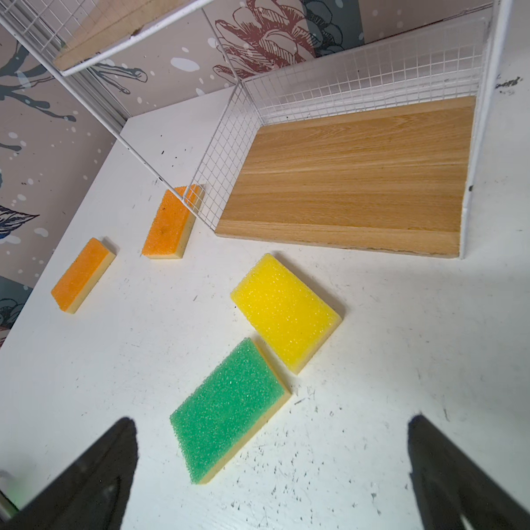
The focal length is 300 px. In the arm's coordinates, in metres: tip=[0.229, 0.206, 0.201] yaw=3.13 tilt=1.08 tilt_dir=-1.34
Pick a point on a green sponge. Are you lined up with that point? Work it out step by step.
Green sponge: pixel (242, 394)
Where the gripper would land, going straight down: (368, 446)
Error right in the image ≈ -0.109 m
Error up in the image ≈ 0.043 m
Image right, in the arm's axes = (cos(yaw), sin(yaw)) = (cos(3.13), sin(3.13)) = (-1.000, 0.012)
Image up, in the arm's axes = (-sin(yaw), cos(yaw)) = (-0.012, -1.000)
Move = error right × image right + error up × image up = -0.109 × (-1.000, 0.012) + 0.043 × (-0.012, -1.000) = (0.108, -0.044) m
New position = tip + move = (0.229, 0.206) + (0.108, -0.044) = (0.337, 0.162) m
Length of the move = √(0.108² + (-0.044)²) = 0.117 m
Lined up (within 0.02 m)? 0.117 ≥ 0.02, so no
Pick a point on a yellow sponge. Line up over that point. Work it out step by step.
Yellow sponge: pixel (294, 321)
Where the gripper would land, going straight down: (368, 446)
Error right in the image ≈ -0.050 m
Error up in the image ≈ 0.102 m
Image right, in the arm's axes = (cos(yaw), sin(yaw)) = (cos(3.13), sin(3.13)) = (-1.000, 0.012)
Image up, in the arm's axes = (-sin(yaw), cos(yaw)) = (-0.012, -1.000)
Move = error right × image right + error up × image up = -0.050 × (-1.000, 0.012) + 0.102 × (-0.012, -1.000) = (0.049, -0.103) m
New position = tip + move = (0.229, 0.206) + (0.049, -0.103) = (0.278, 0.103) m
Length of the move = √(0.049² + (-0.103)²) = 0.114 m
Already lined up (within 0.02 m)? 0.114 ≥ 0.02, so no
